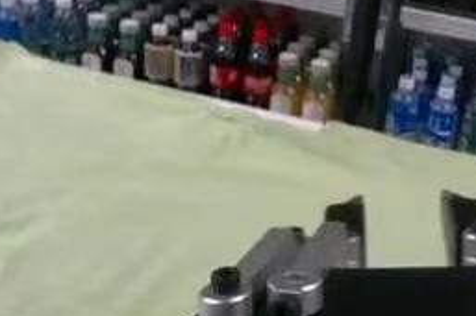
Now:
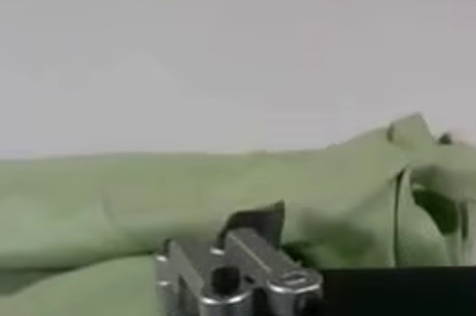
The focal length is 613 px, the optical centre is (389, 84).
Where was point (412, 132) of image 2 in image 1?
out of view
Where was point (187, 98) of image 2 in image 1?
[113, 251]
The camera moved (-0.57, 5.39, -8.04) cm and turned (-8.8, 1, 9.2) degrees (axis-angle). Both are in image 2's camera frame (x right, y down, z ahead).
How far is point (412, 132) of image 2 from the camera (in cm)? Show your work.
In image 1: out of view, so can't triangulate
Estimated depth: about 35.5 cm
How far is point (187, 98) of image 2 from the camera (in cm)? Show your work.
In image 1: (113, 251)
Lens distortion: small
Without the rotation = (113, 251) rotated by (8.8, -1, -9.2) degrees = (132, 196)
Disparity in y = 196 - 98 = 98 px
Pixels from centre = 196 - 84 = 112 px
Depth = (focal length * move down - pixels from centre * move ahead) / disparity = (613 * 5.39 - 112 * (-8.04)) / 98 = (3304.07 - (-900.48)) / 98 = 4204.55 / 98 = 42.9 cm
